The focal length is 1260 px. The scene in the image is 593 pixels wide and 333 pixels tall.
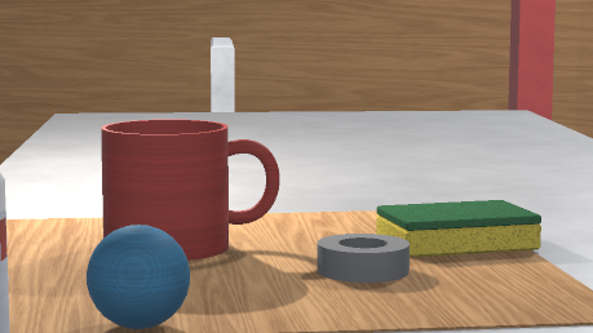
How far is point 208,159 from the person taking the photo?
0.851m

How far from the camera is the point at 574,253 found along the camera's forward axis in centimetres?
88.9

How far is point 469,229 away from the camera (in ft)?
2.869

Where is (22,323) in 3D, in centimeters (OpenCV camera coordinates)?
(-15.3, 8.8, 69.7)

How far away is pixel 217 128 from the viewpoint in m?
0.899

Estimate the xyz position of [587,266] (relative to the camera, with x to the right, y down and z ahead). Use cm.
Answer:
(19.3, 6.7, 85.1)

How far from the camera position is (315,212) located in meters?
1.025

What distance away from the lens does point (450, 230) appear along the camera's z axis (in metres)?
0.870

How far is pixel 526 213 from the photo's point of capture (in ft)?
2.934

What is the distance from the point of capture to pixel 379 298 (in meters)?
0.757

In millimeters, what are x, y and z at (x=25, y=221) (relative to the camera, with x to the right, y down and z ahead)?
(-213, 43, 981)

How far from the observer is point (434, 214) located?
88.8cm
